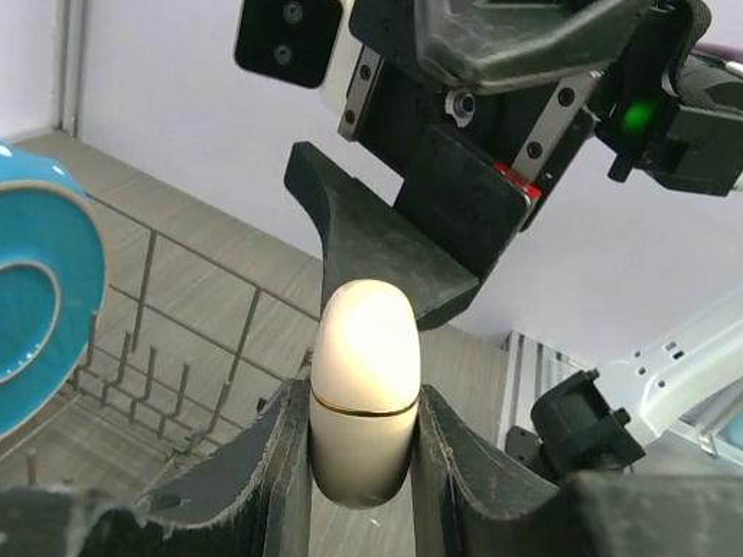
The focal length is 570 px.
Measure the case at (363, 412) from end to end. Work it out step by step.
Physical size ≈ 4.9 cm
Edges: (360, 509), (369, 281)
Size in the image = √((369 - 360)² + (509 - 281)²) = 228 px
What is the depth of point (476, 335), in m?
0.832
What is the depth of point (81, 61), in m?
0.784
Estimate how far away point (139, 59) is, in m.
0.764
